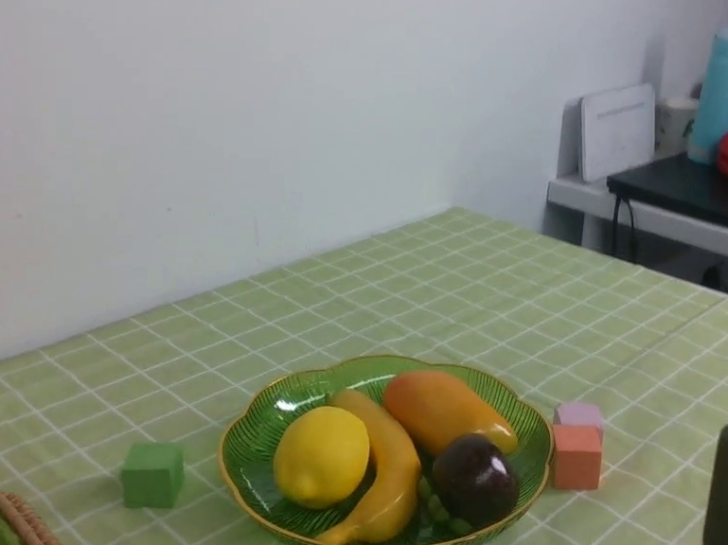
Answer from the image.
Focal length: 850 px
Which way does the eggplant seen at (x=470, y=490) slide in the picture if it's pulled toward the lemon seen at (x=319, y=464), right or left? left
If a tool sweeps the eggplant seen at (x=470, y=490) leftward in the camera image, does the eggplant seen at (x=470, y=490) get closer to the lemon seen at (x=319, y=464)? yes
